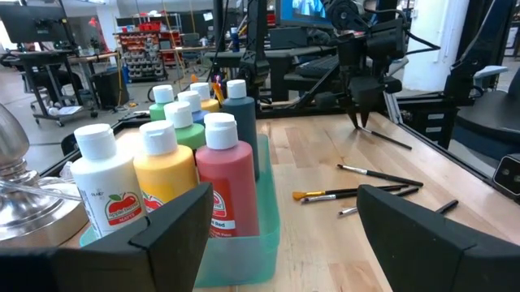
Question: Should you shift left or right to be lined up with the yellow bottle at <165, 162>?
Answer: From what I can see, left.

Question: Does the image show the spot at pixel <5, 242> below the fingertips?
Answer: Yes.

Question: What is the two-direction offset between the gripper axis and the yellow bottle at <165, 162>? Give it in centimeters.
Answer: It's 9.5 cm to the left and 3.4 cm down in the gripper's frame.

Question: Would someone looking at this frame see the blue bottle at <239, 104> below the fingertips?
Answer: No.

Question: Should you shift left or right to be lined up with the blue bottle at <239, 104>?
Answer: From what I can see, left.

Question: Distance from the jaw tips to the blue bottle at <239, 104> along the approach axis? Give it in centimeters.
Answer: It's 30.1 cm.

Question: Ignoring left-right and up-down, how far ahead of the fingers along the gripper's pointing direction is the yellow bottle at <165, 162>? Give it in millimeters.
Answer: 113 mm from the fingertips.

